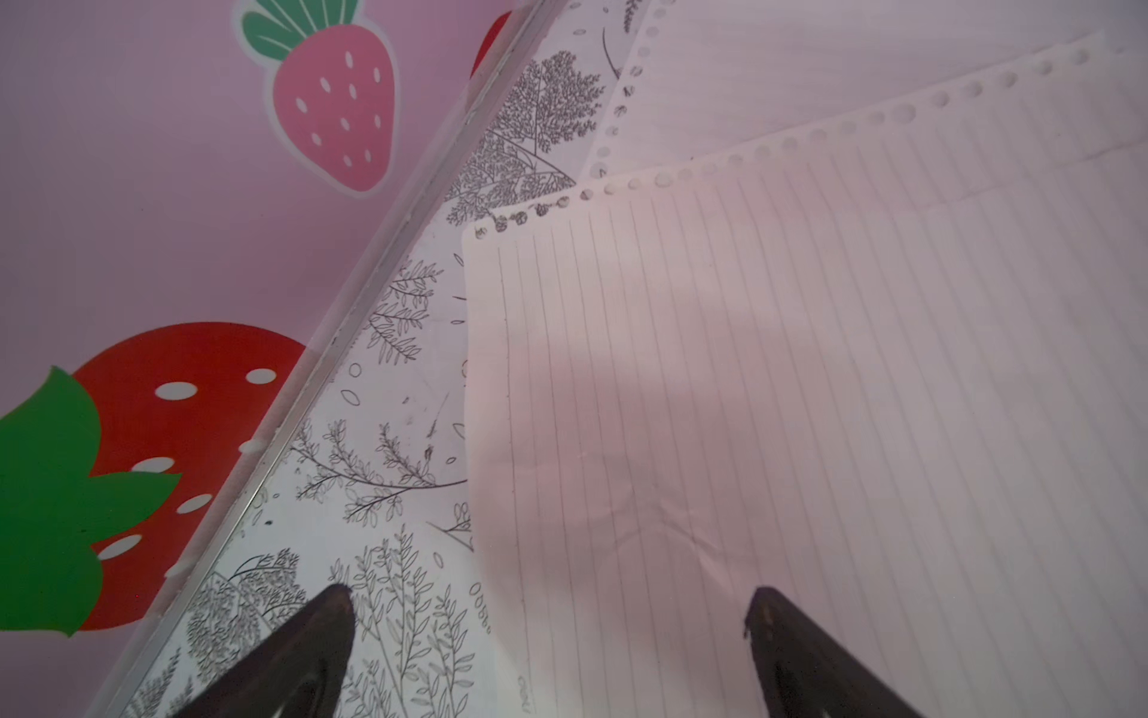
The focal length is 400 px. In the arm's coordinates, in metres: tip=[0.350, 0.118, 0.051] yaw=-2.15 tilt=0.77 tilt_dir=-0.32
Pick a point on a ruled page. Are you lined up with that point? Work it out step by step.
Ruled page: pixel (807, 382)
Going straight down, the gripper lands at: (588, 569)
Gap right in the image ≈ 0.072 m
Gap up in the image ≈ 0.053 m
Image right, in the arm's axes = (cos(yaw), sin(yaw)) = (cos(-2.15), sin(-2.15)) = (-0.547, -0.837)
Image up, in the arm's axes = (-sin(yaw), cos(yaw)) = (0.837, -0.547)
Move = gap right × image right + gap up × image up = 0.072 × (-0.547, -0.837) + 0.053 × (0.837, -0.547) = (0.005, -0.089) m
New position = tip + move = (0.350, 0.118) + (0.005, -0.089) = (0.355, 0.029) m
Length of the move = √(0.005² + (-0.089)²) = 0.089 m
Lined up (within 0.02 m)? 0.089 ≥ 0.02, so no
